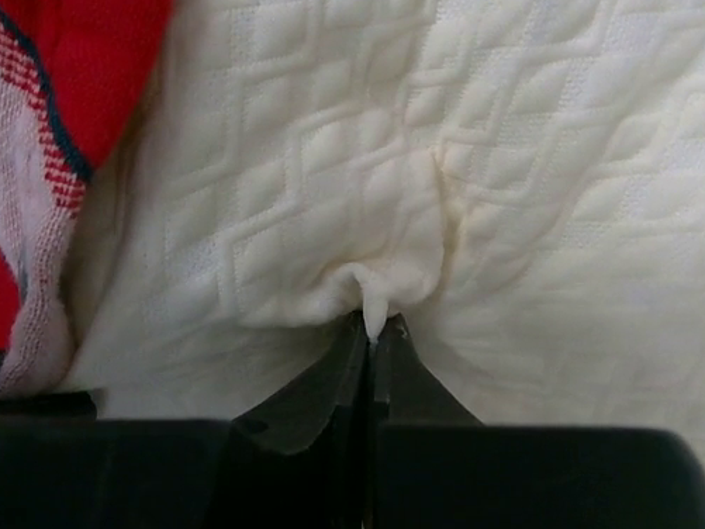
Depth reading at the spot at pixel <605, 374> in centimeters? Round it. Return JSON. Answer: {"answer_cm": 13}
Compute the depth of the cream quilted soft pillow seen at <612, 134> in camera coordinates. In centimeters, please. Round it. Return JSON. Answer: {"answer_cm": 12}
Work out how far the spot at pixel <617, 380> is from the camera's viewpoint. In centimeters, please. Round it. Return JSON. Answer: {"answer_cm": 13}
I'd like to know the distance between the spot at pixel <252, 356> and the spot at pixel <617, 380>. In centimeters, please. Round it. Return JSON. Answer: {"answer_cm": 9}
Please compare the spot at pixel <669, 139> and the spot at pixel <439, 307> and say which is nearer to the camera. Return JSON. Answer: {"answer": "spot at pixel <669, 139>"}
Any idea how far the cream quilted soft pillow seen at <612, 134> is from the spot at pixel <448, 55> in centimeters? Round it. Return JSON. Answer: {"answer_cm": 4}
